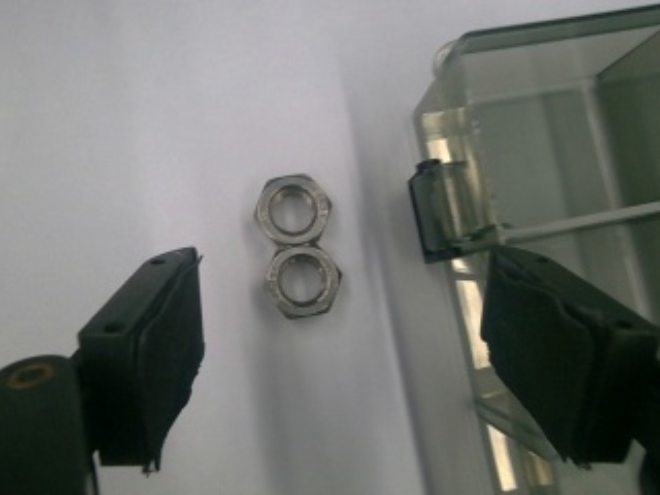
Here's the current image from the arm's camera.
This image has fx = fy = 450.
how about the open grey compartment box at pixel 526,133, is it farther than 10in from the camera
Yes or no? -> no
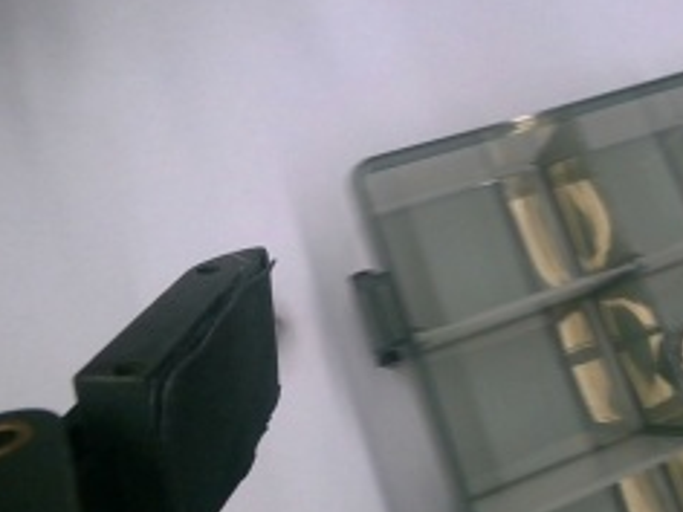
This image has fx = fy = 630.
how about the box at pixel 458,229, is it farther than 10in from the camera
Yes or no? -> no
